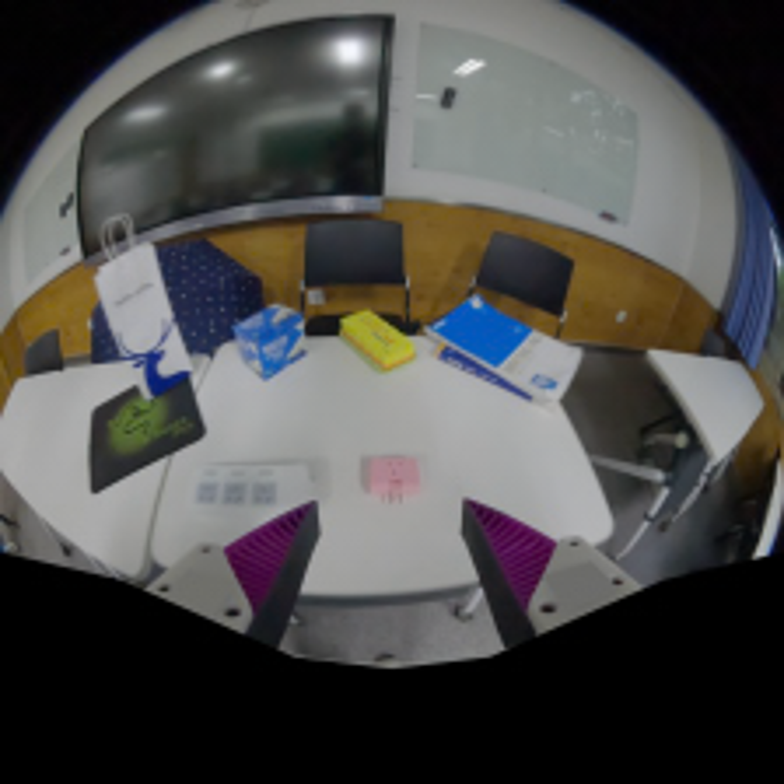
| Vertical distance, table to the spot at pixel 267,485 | 1.1 inches |
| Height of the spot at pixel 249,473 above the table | 1.2 inches |
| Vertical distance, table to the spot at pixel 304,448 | 0.0 inches |
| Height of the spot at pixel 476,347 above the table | 1.3 inches |
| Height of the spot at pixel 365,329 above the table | 1.9 inches |
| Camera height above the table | 15.0 inches |
